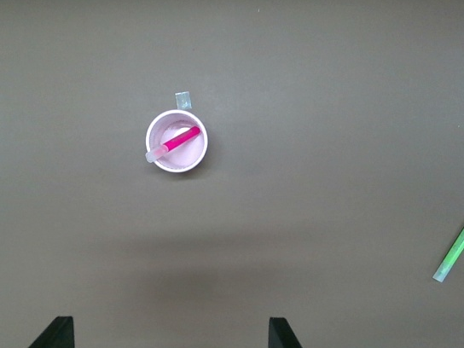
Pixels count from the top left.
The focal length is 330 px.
Tell me whether the pink cup is left or right of the end effector.
left
how far left-right is the pink marker relative to the hand
Give it in mm.
10 mm to the right
In camera terms, does the TCP go up or down to point at the pink marker?
up
Determine if the end effector, advanced 200 mm along its pointing direction, would still be short of the pink cup.
yep
Along the tool's pointing axis, how far past the tip is the pink marker in mm?
roughly 385 mm
